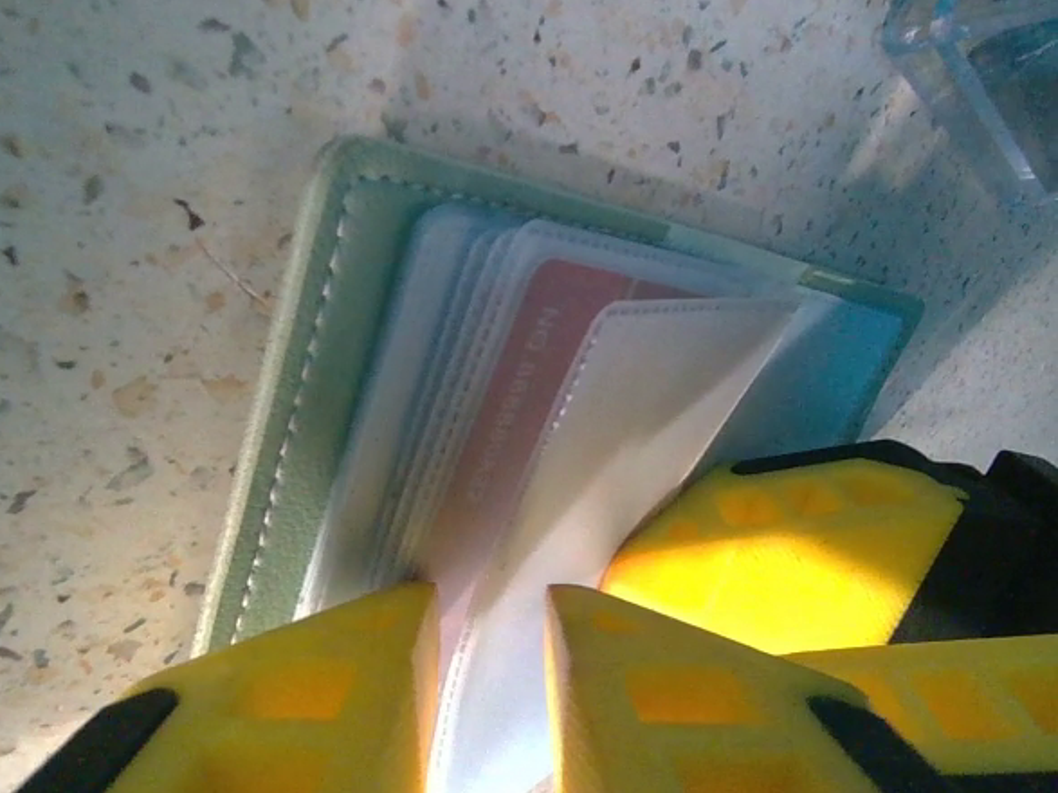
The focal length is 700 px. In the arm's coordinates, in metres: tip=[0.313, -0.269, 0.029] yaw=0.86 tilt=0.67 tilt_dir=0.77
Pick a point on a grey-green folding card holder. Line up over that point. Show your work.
Grey-green folding card holder: at (370, 188)
Going straight down, the gripper lands at: (457, 586)
Error right in the picture ~ -0.004 m
Error up in the picture ~ 0.055 m
Picture right, in the arm's axes = (cos(yaw), sin(yaw)) = (cos(0.86), sin(0.86)) = (0.652, 0.758)
Picture up, in the arm's axes = (-sin(yaw), cos(yaw)) = (-0.758, 0.652)
Move = error right * picture right + error up * picture up = -0.004 * (0.652, 0.758) + 0.055 * (-0.758, 0.652) = (-0.044, 0.033) m
Goal = tip + move = (0.313, -0.269) + (-0.044, 0.033) = (0.269, -0.236) m
Distance to move = sqrt((-0.044)**2 + 0.033**2) = 0.055 m
Already lined up (within 0.02 m)? 0.055 >= 0.02, so no
